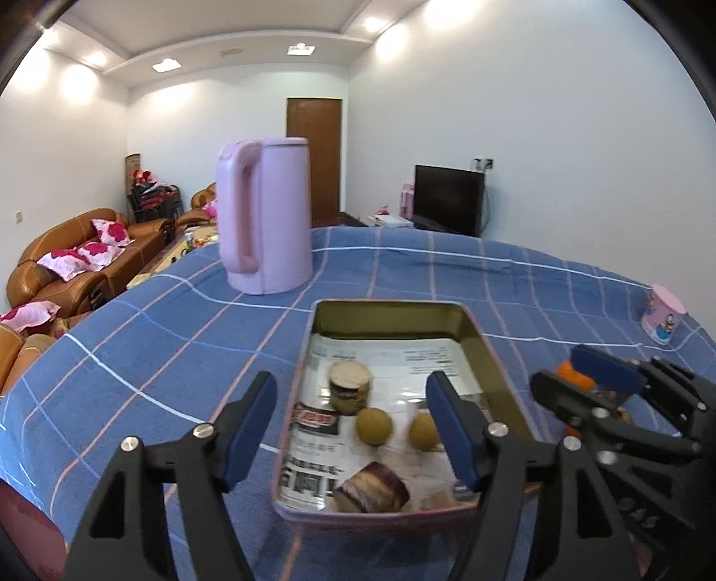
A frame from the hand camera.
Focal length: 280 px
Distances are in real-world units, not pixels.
(1) What's the as-the-crow-flies distance from the spot at pixel (173, 123) to the spot at pixel (343, 246)? Reply in plain English.
Solution: The spot at pixel (343, 246) lies at a distance from the spot at pixel (173, 123) of about 4294 millimeters.
(2) quick q: the spot at pixel (462, 323) under 100 millimeters from the cam? (yes/no)
Solution: No
(3) What's the camera's distance to the spot at pixel (173, 123)? Reply in plain English.
Solution: The spot at pixel (173, 123) lies at roughly 2711 millimeters from the camera.
(4) Where along the depth axis is the spot at pixel (304, 184), counting from the camera? Reply in plain English.
Solution: The estimated depth of the spot at pixel (304, 184) from the camera is 345 millimeters.
(5) I'm checking: the spot at pixel (221, 374) further than 100 millimeters from the camera? (yes/no)
Solution: Yes
(6) Measure the spot at pixel (462, 323) to the spot at pixel (221, 374), straight line. Reply in plain English.
Solution: Between the spot at pixel (462, 323) and the spot at pixel (221, 374), the distance is 234 millimeters.
(7) Next: the spot at pixel (529, 327) or the spot at pixel (577, 301), which is closer to the camera? Reply in plain English.
Solution: The spot at pixel (529, 327) and the spot at pixel (577, 301) differ in depth, and the closer of them is the spot at pixel (529, 327).
(8) The spot at pixel (343, 246) is how far from the camera? Reply in plain English.
Solution: Seen from the camera, the spot at pixel (343, 246) lies at a depth of 456 millimeters.
